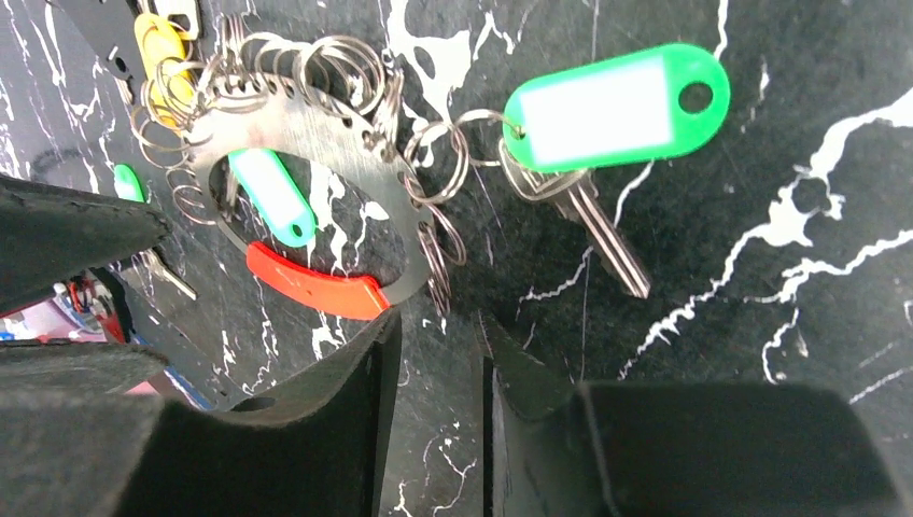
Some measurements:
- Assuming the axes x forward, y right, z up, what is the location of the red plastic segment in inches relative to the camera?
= (7.1, -1.7, -0.5)
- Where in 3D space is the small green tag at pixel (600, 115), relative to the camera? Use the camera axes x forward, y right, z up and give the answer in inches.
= (4.0, 1.2, 1.3)
